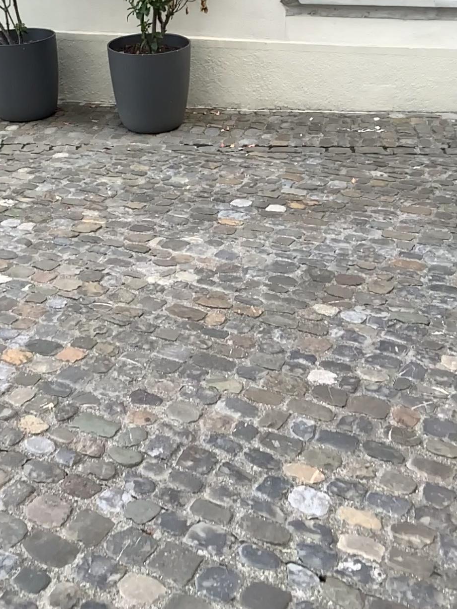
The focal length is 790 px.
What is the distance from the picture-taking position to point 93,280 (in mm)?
3198

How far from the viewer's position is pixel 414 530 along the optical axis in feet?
6.59

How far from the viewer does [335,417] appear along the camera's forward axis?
2.40 metres

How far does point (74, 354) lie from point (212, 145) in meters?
2.39

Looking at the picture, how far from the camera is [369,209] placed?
383 cm

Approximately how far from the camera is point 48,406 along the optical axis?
2.46m

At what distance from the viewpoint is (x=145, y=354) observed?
272 cm

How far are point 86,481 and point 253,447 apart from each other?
474 mm

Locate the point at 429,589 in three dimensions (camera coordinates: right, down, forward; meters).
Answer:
(0.44, 0.63, 1.86)

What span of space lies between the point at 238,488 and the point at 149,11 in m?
3.51

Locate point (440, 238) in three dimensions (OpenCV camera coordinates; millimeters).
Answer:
(920, -287, 3497)

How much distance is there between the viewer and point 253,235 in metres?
3.57

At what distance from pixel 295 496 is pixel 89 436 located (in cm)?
63

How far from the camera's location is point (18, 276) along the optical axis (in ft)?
10.6

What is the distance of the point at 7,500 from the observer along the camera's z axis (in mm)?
2111

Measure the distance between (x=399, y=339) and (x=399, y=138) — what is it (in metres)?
2.46

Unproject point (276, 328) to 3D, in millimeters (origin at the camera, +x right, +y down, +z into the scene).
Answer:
(169, 84, 2859)
